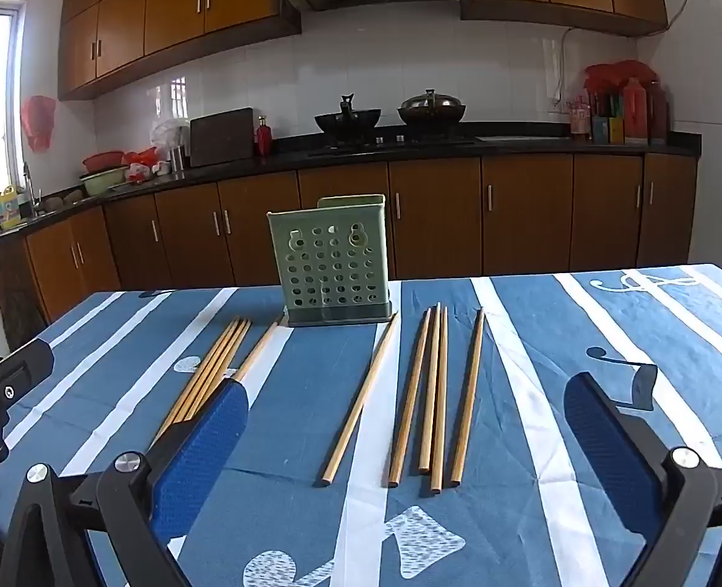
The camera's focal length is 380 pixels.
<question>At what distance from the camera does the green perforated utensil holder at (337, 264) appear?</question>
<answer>0.43m.</answer>
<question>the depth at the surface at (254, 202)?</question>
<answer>1.57m.</answer>
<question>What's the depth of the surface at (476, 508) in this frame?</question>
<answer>0.21m.</answer>
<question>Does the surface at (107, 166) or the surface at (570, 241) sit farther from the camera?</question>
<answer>The surface at (107, 166).</answer>
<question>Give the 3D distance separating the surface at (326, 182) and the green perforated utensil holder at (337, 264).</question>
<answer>1.15m.</answer>
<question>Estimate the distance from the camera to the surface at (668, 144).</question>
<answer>1.37m.</answer>
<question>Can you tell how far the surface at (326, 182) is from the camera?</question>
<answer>1.50m.</answer>
